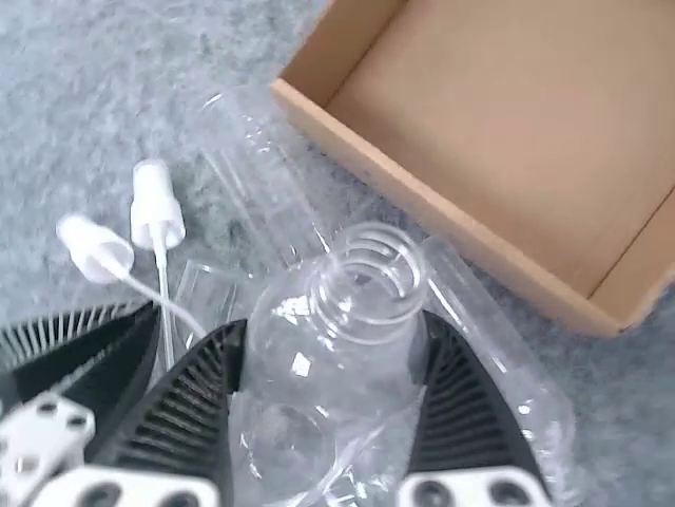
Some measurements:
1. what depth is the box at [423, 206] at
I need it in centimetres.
About 18.8cm from the camera.
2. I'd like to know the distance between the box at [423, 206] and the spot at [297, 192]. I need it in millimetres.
The distance is about 83mm.
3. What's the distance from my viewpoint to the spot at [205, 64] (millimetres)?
Approximately 275mm.
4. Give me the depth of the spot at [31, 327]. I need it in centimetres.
Close to 17.7cm.
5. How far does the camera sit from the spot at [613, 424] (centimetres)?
20.0cm from the camera.
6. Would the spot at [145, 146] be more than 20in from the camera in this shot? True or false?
false
